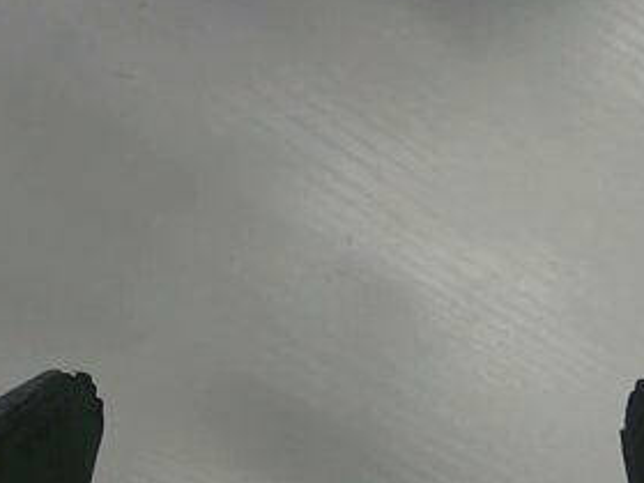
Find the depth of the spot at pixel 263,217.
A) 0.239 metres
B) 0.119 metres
A
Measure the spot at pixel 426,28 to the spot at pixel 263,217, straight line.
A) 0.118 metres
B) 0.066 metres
B
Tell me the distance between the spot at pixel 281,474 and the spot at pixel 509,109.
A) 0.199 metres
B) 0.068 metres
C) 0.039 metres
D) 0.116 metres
D
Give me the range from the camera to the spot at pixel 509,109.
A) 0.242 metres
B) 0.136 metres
A
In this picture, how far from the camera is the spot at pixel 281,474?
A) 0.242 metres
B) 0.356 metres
A
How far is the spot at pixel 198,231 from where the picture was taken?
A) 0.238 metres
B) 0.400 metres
A
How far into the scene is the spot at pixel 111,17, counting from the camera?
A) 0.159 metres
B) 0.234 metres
B
